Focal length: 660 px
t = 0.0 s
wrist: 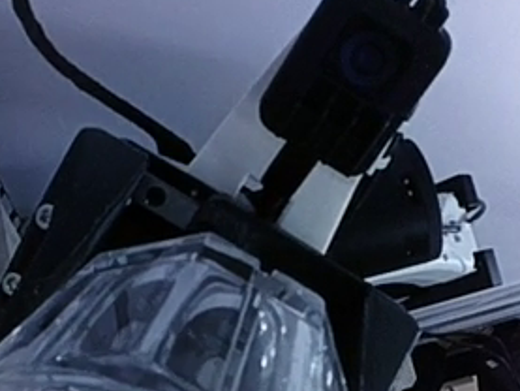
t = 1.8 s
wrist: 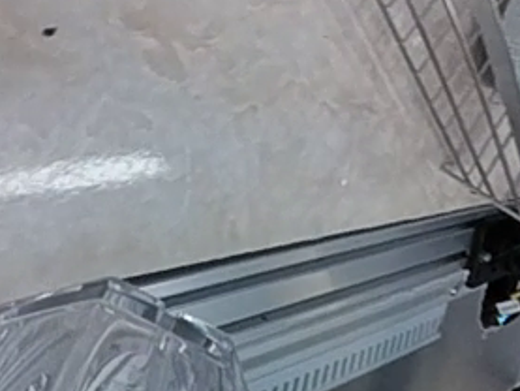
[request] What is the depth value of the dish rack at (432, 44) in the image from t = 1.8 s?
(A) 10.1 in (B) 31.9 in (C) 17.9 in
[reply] C
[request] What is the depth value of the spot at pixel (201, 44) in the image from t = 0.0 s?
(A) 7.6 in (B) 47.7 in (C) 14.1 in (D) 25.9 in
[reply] D
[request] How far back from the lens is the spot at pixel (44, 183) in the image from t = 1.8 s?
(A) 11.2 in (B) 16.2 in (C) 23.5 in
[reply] A
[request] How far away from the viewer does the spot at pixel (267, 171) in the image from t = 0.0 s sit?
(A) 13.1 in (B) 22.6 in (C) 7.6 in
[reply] C
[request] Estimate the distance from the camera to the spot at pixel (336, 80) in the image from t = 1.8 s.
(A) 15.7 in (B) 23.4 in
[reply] A
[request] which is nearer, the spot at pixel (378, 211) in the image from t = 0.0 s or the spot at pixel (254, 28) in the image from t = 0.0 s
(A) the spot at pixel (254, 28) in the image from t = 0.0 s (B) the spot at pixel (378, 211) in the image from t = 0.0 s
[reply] B
